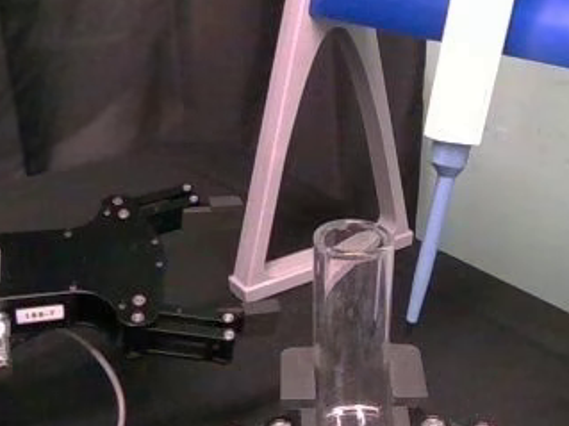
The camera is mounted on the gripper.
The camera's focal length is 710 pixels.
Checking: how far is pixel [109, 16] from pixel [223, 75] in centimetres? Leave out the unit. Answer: 16
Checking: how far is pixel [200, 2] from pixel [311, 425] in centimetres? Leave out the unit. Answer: 70
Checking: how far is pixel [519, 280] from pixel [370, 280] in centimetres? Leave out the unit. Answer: 84
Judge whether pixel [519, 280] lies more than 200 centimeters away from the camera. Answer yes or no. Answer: No
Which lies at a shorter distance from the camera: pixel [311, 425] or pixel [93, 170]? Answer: pixel [311, 425]
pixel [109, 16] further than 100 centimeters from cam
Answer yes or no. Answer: No
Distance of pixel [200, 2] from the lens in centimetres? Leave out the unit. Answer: 78
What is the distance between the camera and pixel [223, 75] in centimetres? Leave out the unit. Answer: 84
